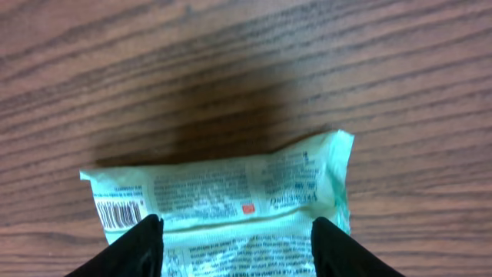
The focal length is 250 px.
What lateral and vertical jog brings the TCP onto the line toward the green packet at x=238, y=206? Reply in plain English. Answer: In its own frame, the gripper should go toward the green packet at x=238, y=206 by 0.2 cm left and 0.1 cm up.
How far ahead, along the approach direction, is the green packet at x=238, y=206 from the gripper fingers? Reply in plain English. Answer: Projected onto the approach axis, the distance from the fingertips to the green packet at x=238, y=206 comes to 1.1 cm.
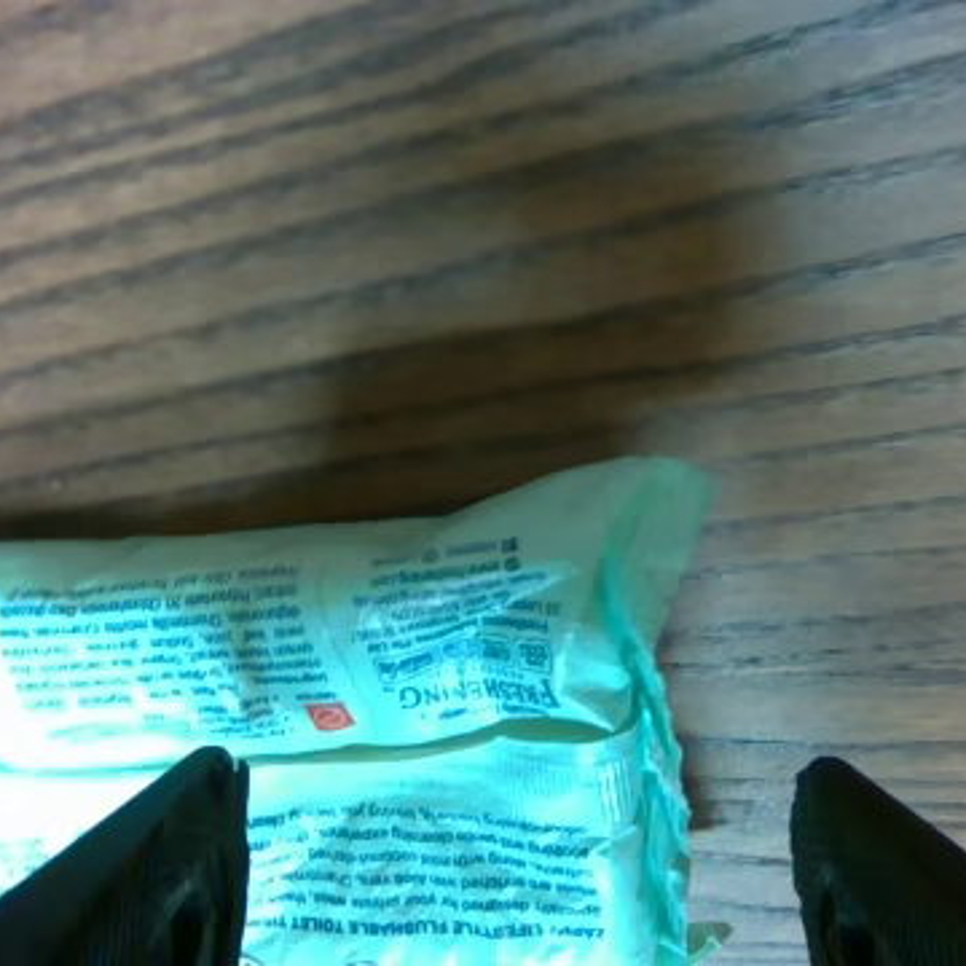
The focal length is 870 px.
What lateral and vertical jog brings the TCP onto the line toward the green packet at x=403, y=658? Reply in plain English. Answer: In its own frame, the gripper should go toward the green packet at x=403, y=658 by 1.6 cm left and 1.0 cm up.
How far ahead, along the approach direction, is the green packet at x=403, y=658 from the gripper fingers? Reply in plain English. Answer: Projected onto the approach axis, the distance from the fingertips to the green packet at x=403, y=658 comes to 1.1 cm.
